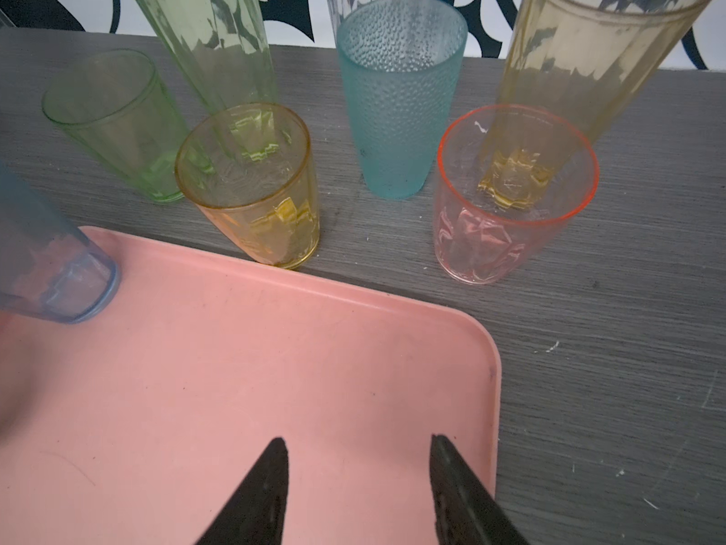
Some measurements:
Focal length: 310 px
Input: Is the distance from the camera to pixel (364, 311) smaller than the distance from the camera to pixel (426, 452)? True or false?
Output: False
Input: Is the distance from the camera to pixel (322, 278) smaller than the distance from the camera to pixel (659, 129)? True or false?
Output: True
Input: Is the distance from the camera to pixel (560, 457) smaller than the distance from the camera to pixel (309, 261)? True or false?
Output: True
